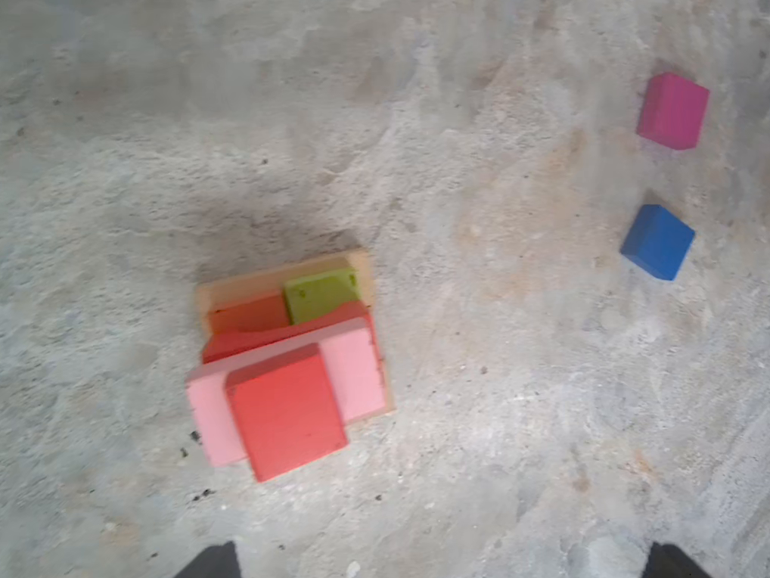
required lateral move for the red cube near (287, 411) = left
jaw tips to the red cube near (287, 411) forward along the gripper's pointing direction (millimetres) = 60
